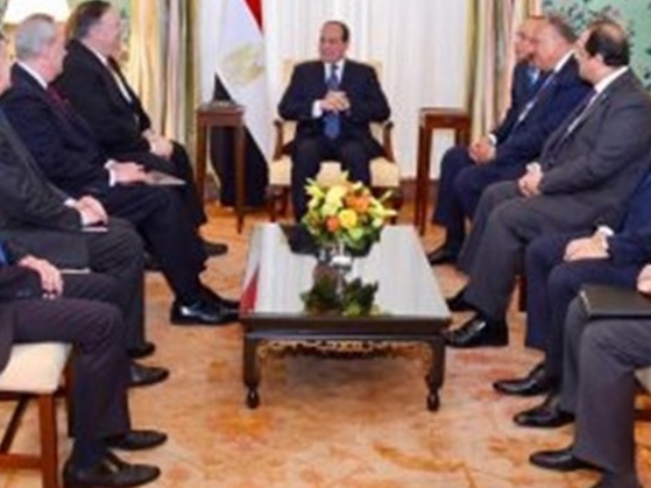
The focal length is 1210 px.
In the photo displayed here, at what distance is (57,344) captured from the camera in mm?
3616

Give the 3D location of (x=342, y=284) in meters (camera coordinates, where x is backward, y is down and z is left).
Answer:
(-4.75, 0.16, -0.07)

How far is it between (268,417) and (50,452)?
1093 millimetres

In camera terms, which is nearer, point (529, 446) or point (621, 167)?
point (529, 446)

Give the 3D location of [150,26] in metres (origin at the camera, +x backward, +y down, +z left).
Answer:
(-7.78, -1.40, 1.12)

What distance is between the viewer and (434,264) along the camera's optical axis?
6.73m

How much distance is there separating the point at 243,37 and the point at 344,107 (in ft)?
3.30

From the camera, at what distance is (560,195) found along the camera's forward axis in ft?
17.7

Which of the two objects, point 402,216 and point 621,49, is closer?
point 621,49

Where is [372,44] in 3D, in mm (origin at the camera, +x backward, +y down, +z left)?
(-8162, -1343, -314)

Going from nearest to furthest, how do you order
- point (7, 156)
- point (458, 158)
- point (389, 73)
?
point (7, 156) → point (458, 158) → point (389, 73)

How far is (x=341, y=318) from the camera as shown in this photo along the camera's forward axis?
4425mm

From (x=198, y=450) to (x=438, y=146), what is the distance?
459 cm

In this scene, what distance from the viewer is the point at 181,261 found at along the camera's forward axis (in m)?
5.57

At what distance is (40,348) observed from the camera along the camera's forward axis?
3.57m

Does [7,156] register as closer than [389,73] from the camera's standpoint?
Yes

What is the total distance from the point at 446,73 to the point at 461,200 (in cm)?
186

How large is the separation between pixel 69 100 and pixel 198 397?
1.91 m

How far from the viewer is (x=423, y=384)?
191 inches

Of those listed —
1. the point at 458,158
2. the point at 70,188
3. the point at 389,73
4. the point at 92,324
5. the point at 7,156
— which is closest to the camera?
the point at 92,324

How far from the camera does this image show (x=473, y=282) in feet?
17.6

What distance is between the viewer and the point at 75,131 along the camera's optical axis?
5.38 meters

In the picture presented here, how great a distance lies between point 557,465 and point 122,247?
1.93m
